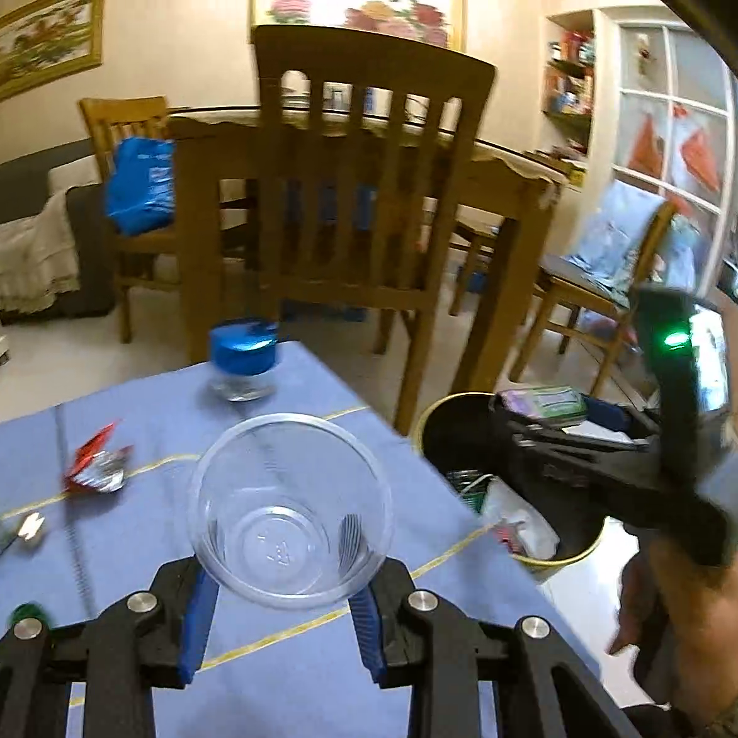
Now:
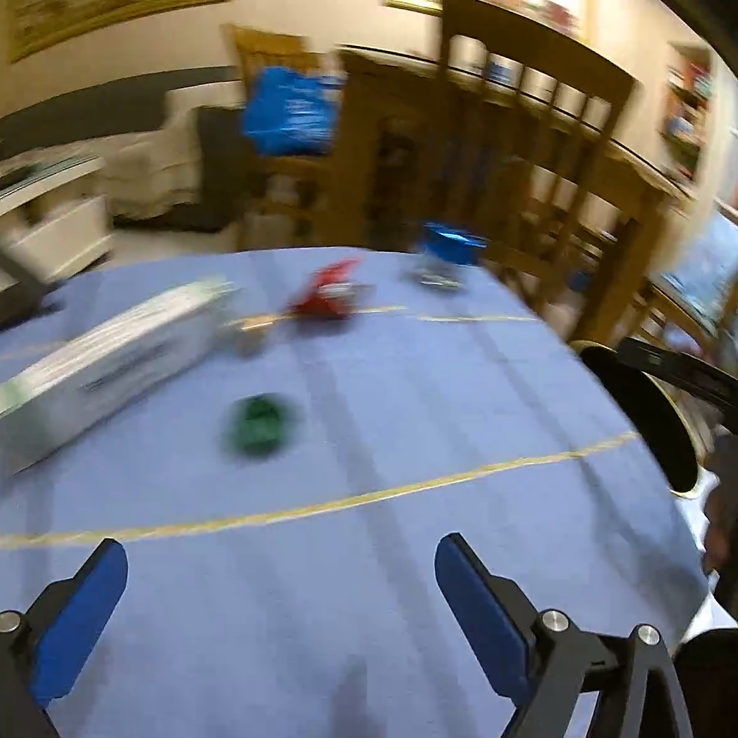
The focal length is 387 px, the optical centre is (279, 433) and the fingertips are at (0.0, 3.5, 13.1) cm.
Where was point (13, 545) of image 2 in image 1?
out of view
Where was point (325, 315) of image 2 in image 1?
[92, 489]
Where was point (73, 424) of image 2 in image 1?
out of view
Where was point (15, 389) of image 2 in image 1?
out of view
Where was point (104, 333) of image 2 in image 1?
out of view
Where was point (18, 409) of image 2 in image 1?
out of view
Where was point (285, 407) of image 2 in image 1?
[43, 614]
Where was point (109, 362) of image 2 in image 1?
out of view
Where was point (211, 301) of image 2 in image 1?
out of view
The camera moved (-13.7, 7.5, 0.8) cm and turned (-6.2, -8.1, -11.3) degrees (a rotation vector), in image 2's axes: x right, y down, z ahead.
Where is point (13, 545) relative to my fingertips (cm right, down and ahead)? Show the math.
In image 1: out of view, so can't triangulate
Estimated depth ≈ 15.2 cm
Right of the camera ≈ -13.1 cm
Down from the camera ≈ 5.5 cm
Offset = (right, down, depth) - fingertips = (-13.1, 5.5, 15.2) - (0.0, 3.5, 13.1) = (-13.1, 2.0, 2.1) cm
Would closing now pinch that exact spot? no
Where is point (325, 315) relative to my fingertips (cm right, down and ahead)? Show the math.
In image 1: (92, 489)
Lens distortion: too large to triangulate
Estimated depth ≈ 27.3 cm
Right of the camera ≈ 3.4 cm
Down from the camera ≈ -8.7 cm
Offset = (right, down, depth) - fingertips = (3.4, -8.7, 27.3) - (0.0, 3.5, 13.1) = (3.4, -12.2, 14.2) cm
Would closing now pinch that exact spot? no
